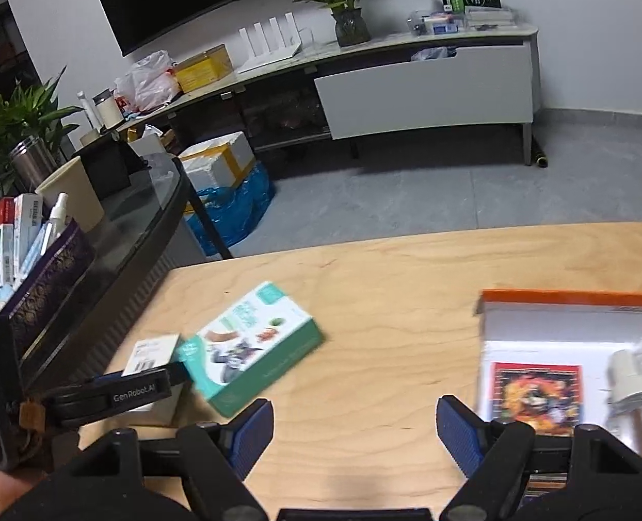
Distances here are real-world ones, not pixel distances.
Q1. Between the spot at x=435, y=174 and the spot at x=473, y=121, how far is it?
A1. 23.6 cm

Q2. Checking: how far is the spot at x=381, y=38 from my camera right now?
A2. 105.9 cm

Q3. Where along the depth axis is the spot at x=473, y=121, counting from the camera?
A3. 98.3 cm

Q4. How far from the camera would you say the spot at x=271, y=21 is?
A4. 123.5 cm

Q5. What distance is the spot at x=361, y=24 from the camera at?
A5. 105.7 cm

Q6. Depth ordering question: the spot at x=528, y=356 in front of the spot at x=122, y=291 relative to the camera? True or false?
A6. True

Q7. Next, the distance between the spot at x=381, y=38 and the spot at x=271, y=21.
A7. 45.4 cm

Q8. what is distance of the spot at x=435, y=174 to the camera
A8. 117.2 cm

